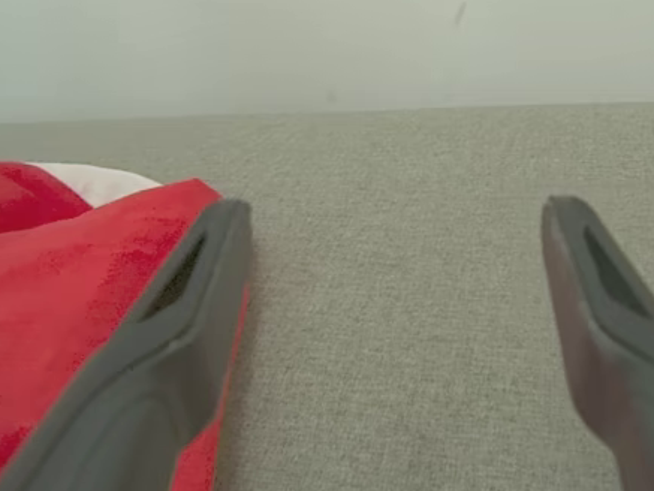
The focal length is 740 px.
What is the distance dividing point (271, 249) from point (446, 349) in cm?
9.5

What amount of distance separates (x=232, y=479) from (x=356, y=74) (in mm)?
419

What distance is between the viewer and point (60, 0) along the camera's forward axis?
2.067ft

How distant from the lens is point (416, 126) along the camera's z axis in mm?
385

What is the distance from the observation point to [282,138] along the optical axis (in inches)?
15.75

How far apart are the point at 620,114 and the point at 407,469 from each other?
22.9 centimetres

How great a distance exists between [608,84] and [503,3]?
0.102 meters

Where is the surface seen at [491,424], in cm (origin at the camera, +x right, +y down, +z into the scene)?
(4.9, 5.3, 22.2)

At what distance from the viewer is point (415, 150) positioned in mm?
360

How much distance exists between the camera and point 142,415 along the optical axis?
0.078 m

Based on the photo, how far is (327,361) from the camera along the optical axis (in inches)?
10.01

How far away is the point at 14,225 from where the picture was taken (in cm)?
31.8

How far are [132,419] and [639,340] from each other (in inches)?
2.07

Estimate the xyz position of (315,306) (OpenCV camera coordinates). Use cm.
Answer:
(-0.4, 2.2, 27.7)

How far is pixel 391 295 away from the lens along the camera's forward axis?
0.895 feet

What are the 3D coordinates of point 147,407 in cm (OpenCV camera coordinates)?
(-1.8, 1.6, 7.9)

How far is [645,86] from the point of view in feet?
1.705

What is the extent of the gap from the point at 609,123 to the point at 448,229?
0.119 meters
